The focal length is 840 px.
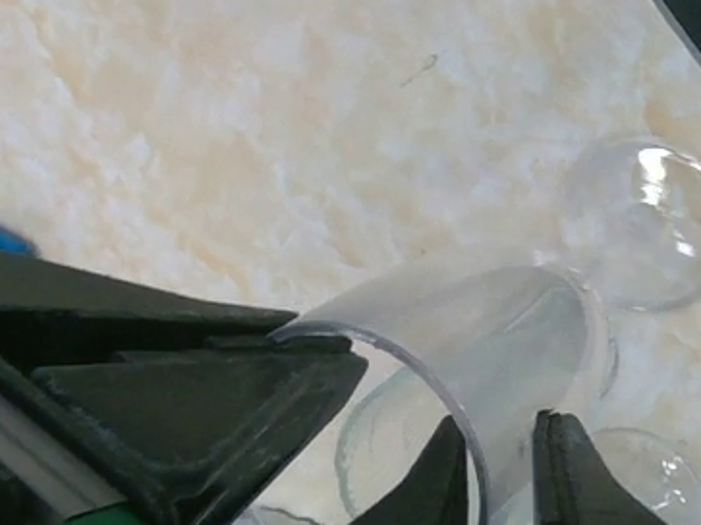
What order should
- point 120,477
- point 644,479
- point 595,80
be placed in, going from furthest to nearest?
1. point 644,479
2. point 595,80
3. point 120,477

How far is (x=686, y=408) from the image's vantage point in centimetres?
31.9

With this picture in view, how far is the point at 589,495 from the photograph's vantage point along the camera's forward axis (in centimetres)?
9.8

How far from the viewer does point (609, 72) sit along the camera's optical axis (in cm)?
30.8

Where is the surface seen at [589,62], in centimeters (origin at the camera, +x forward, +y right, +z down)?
(31.2, 9.1, -7.6)

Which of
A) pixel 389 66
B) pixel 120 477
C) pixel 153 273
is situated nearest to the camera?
pixel 120 477

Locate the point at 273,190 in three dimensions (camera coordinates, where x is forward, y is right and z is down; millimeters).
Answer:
(412, -34, -34)

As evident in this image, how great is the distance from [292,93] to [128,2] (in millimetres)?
101

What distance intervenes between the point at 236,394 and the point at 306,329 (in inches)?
1.27

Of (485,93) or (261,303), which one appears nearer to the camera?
(485,93)

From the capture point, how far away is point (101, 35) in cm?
45.0

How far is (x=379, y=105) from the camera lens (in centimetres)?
36.8

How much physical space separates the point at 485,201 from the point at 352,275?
79 mm

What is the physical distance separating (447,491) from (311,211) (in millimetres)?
305

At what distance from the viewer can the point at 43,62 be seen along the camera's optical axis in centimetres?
47.8

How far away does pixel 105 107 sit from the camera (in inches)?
18.13

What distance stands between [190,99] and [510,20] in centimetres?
17.1

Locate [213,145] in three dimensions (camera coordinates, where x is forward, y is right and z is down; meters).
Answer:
(0.427, -0.063, -0.055)

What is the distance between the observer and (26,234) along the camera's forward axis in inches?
20.54

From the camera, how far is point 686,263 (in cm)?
30.7

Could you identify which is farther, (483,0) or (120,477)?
(483,0)

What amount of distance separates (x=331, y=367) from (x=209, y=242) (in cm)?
30.0

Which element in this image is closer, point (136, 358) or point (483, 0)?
point (136, 358)
